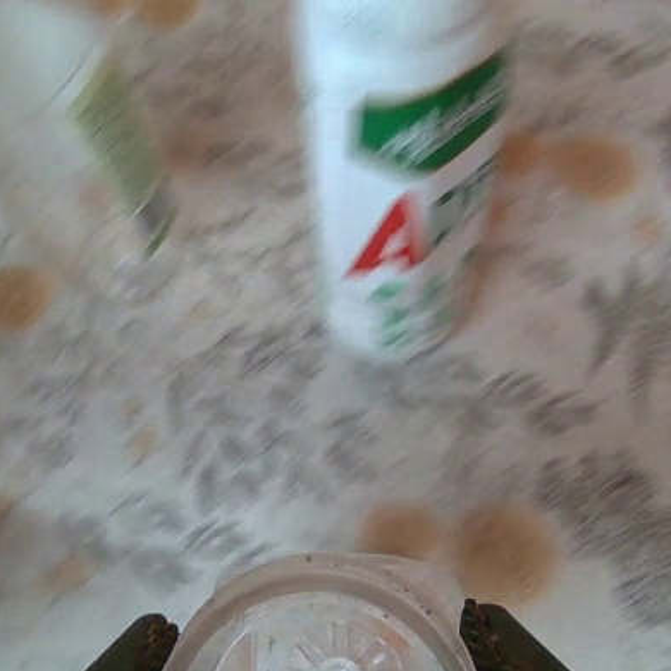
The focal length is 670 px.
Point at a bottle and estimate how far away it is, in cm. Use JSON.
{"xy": [400, 76], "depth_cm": 15.8}
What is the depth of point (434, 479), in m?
0.280
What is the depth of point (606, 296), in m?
0.300
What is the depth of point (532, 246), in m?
0.312
